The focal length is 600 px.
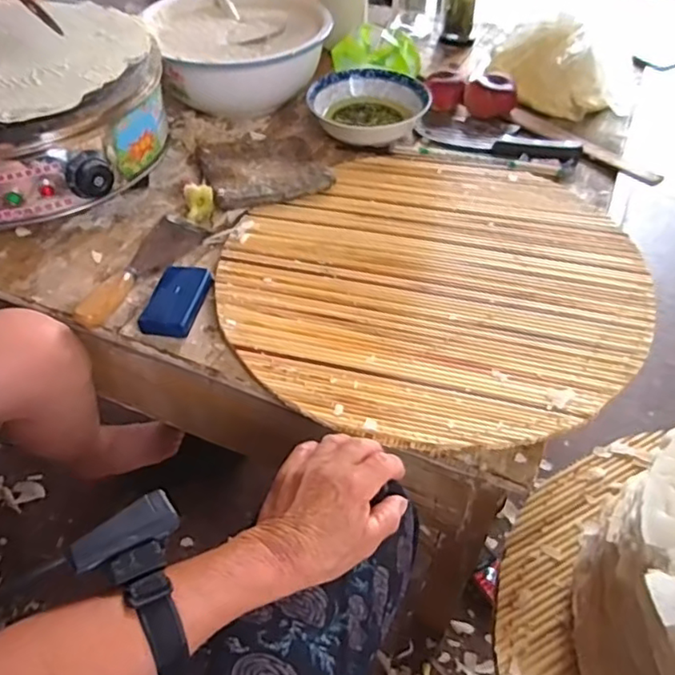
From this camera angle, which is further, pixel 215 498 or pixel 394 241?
pixel 215 498

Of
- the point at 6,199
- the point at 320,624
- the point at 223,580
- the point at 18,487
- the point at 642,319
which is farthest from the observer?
the point at 18,487

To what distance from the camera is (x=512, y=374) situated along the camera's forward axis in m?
0.56

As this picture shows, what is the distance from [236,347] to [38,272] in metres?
0.28

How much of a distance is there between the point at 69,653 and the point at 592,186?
760 millimetres

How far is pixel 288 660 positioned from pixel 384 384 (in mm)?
242

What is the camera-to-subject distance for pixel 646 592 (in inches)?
17.28

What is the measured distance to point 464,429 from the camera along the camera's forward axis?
52.0 cm

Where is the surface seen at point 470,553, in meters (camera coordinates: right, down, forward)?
(0.148, 0.241, 0.668)

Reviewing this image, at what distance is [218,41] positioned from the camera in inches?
36.87

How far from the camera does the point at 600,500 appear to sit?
68.1 centimetres

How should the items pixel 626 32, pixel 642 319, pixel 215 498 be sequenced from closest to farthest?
pixel 642 319
pixel 215 498
pixel 626 32

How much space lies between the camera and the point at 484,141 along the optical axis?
865mm

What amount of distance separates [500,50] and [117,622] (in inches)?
38.64

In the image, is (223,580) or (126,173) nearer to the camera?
(223,580)

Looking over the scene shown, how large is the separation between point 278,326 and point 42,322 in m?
0.24

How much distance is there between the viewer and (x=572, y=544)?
65.1cm

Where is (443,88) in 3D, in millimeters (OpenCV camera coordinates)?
(163, -381, 929)

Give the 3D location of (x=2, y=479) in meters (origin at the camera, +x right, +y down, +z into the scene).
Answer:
(-0.604, 0.255, 1.062)

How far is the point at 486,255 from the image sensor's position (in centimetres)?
67.2

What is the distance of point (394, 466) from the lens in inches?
19.21

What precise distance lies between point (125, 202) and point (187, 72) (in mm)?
227

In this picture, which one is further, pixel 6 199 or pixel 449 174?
pixel 449 174
